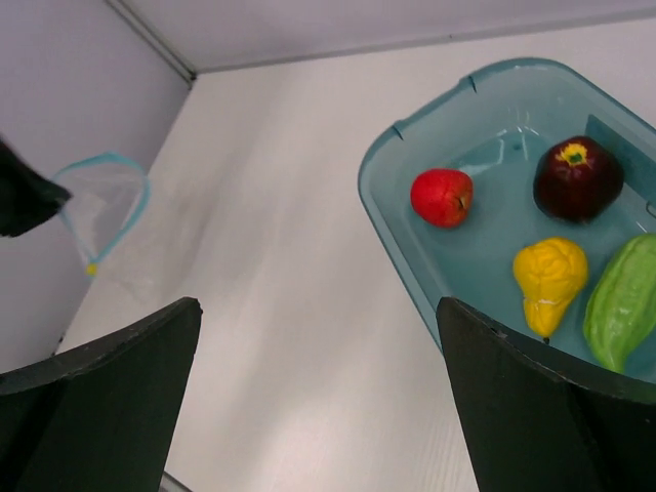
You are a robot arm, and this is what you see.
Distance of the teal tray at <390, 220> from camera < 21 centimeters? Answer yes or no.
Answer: no
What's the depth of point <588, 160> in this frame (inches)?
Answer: 14 inches
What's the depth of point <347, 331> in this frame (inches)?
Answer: 19 inches
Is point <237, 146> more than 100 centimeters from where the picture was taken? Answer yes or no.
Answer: no
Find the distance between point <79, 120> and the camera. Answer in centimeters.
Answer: 78 centimeters
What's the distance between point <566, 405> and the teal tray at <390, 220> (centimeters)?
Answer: 40 centimeters
